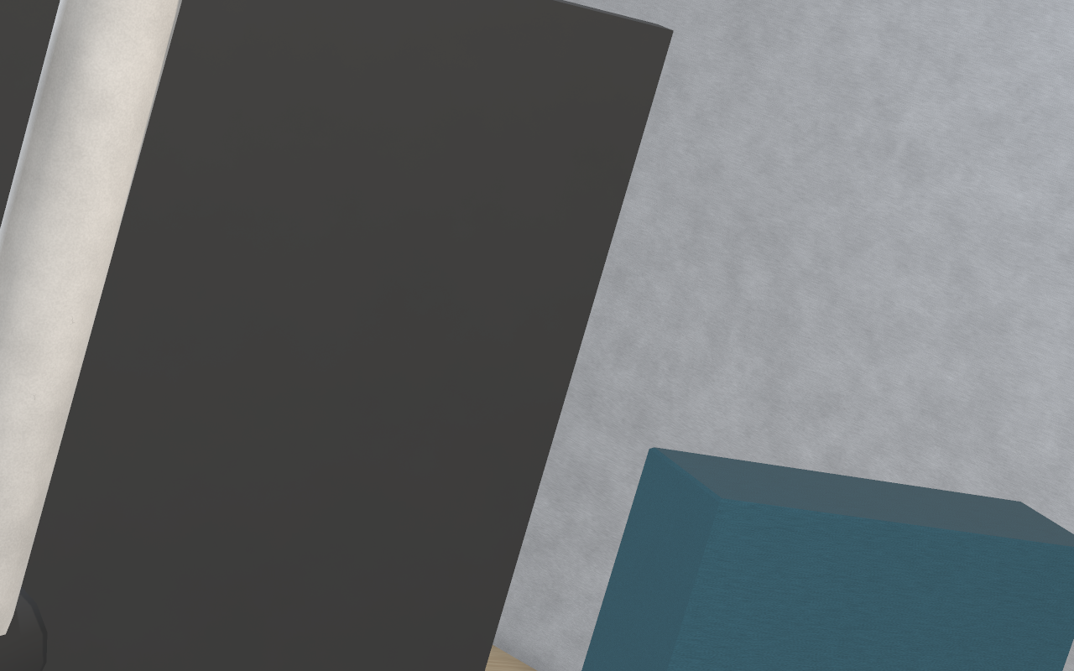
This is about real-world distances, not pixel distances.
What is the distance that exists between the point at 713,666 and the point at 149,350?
1529 millimetres

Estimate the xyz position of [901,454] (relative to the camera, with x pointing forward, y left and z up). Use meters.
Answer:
(3.295, -0.529, -0.172)

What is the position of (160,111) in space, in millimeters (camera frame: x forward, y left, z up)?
(1190, 197, 118)

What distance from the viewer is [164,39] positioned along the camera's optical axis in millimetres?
805

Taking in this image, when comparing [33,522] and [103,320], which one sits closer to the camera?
[33,522]

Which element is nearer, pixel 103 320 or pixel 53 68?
pixel 53 68

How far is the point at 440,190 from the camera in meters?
1.273

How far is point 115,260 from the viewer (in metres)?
1.205

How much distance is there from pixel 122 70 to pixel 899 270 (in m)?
2.594

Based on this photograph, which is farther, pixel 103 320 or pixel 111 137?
pixel 103 320

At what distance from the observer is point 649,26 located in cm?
129.6

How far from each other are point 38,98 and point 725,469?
6.468 ft

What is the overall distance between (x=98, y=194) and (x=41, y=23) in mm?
371

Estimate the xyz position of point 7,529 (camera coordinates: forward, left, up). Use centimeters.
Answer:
(83.5, 19.5, -7.2)

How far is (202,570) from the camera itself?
128.4 cm

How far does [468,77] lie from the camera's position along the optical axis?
4.129 ft

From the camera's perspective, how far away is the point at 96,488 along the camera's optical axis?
1.241m

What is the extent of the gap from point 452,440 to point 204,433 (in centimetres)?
15.2

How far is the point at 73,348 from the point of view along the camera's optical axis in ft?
2.709

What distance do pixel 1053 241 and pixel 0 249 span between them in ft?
8.225

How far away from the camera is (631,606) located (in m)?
2.712
